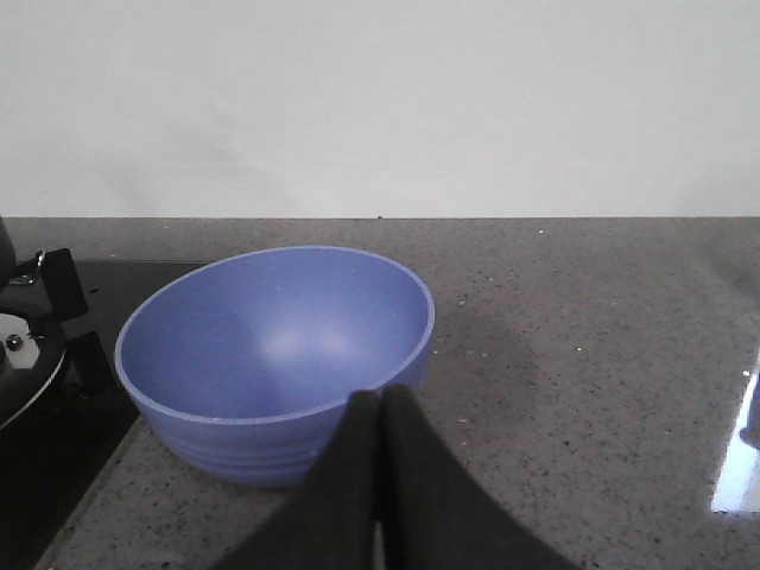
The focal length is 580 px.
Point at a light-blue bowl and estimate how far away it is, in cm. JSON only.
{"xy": [241, 361], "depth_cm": 33.2}
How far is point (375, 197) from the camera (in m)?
0.56
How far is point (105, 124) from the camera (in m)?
0.55
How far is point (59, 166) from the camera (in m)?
0.58
